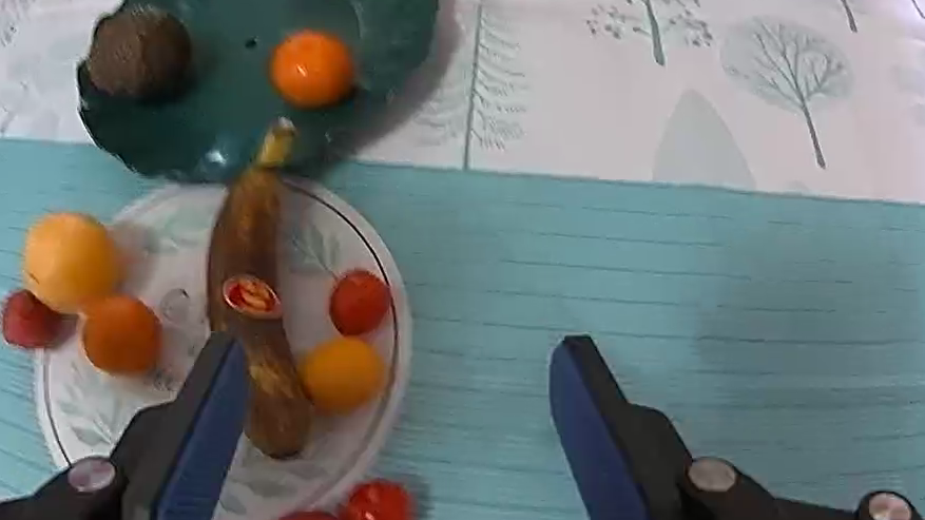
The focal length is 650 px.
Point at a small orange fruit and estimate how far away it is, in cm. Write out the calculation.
Pixel: (311, 70)
Edges: (270, 69), (353, 69)
Size in pixels = 353 - 270 = 83 px
True size ≈ 4.7 cm
Depth = focal length * true size / size in pixels = 650 * 4.7 / 83 = 36.8 cm
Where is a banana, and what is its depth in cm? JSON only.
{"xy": [241, 299], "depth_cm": 27.6}
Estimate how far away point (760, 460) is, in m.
0.233
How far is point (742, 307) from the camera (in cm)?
27.6
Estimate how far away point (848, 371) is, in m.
0.246
